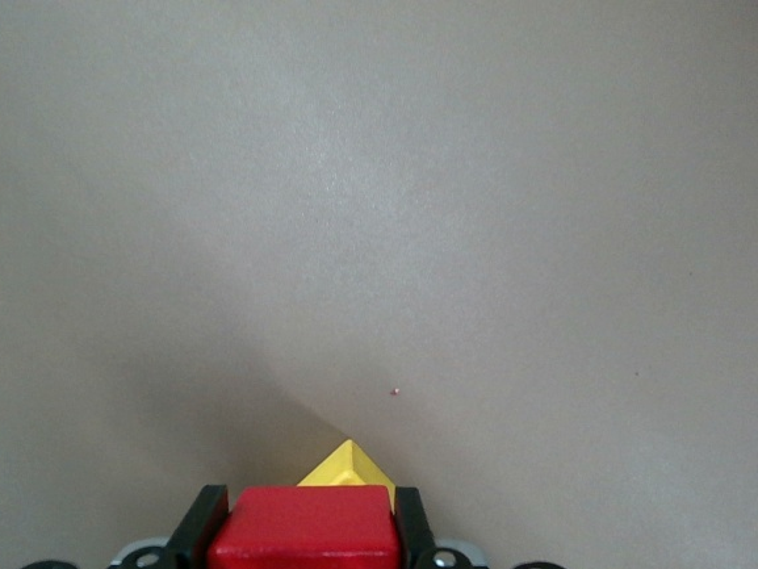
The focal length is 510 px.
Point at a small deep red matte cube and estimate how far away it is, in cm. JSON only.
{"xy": [304, 557], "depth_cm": 12.3}
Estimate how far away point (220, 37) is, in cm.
23.8
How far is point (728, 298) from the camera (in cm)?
23.7
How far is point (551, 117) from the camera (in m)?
0.236
